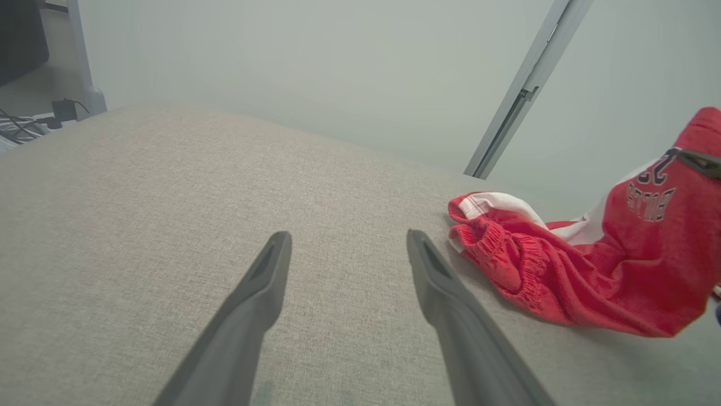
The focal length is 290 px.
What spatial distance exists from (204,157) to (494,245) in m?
0.299

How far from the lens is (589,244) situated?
10.45 inches

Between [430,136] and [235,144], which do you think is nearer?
[235,144]

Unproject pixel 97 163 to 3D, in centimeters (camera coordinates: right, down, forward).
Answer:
(-24.8, -3.7, 26.4)

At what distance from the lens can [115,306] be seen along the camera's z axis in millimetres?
163

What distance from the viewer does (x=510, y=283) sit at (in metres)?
0.230

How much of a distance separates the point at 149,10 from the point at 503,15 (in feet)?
2.415

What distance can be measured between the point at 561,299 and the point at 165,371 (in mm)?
280

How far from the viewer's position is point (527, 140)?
2.470 ft

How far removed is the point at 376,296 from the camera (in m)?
0.213

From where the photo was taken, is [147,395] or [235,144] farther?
[235,144]

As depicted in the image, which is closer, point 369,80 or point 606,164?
point 369,80

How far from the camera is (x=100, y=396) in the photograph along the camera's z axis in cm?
12.9

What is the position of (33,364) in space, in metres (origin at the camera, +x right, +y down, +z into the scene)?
(-0.167, 0.082, 0.131)

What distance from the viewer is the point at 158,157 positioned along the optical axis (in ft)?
0.962

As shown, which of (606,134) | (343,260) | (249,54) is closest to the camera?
(343,260)

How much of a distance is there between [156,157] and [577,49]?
83.3cm

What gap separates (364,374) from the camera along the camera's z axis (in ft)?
0.556

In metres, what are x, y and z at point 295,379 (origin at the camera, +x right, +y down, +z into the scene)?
(-0.037, 0.099, 0.157)

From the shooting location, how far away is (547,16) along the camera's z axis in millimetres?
626

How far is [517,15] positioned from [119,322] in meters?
0.805

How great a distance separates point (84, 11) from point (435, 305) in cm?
89.4

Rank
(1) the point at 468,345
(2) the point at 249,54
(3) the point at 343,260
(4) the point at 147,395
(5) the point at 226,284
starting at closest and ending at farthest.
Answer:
1. (1) the point at 468,345
2. (4) the point at 147,395
3. (5) the point at 226,284
4. (3) the point at 343,260
5. (2) the point at 249,54
